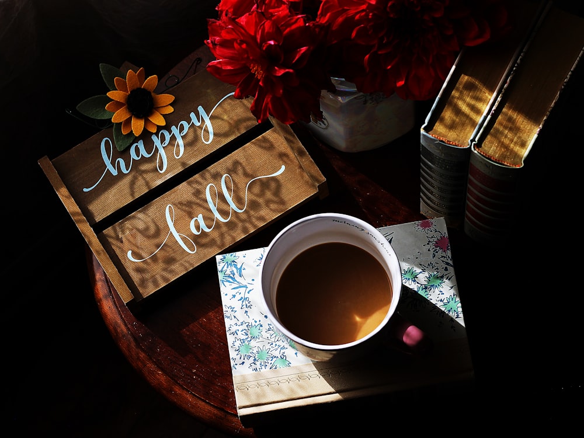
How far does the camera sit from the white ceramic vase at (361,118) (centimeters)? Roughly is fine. 66 cm.
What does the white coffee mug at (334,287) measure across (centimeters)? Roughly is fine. 10 cm.
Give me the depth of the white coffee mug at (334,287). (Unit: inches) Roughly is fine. 25 in.
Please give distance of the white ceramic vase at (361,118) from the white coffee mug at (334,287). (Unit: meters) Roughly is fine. 0.13 m.
